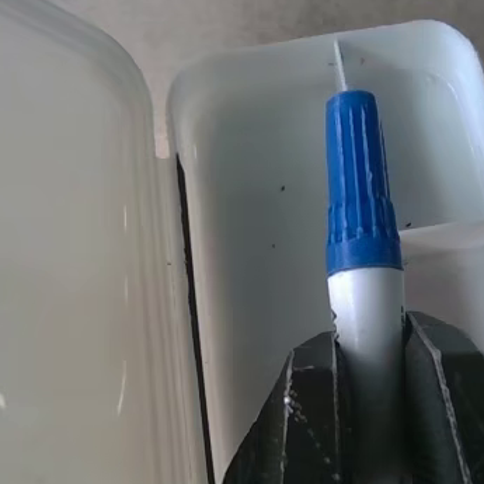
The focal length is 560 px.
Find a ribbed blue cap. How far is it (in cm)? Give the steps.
Pixel: (364, 190)
Opposite edges: (327, 184), (387, 179)
Apparent size = √((387 − 327)² + (184 − 179)²) = 60 px
Actual size ≈ 1.1 cm
Depth = focal length × actual size ÷ apparent size = 560 × 1.1 ÷ 60 = 10.3 cm
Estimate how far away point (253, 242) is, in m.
0.14
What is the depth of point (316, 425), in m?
0.07
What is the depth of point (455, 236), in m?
0.14
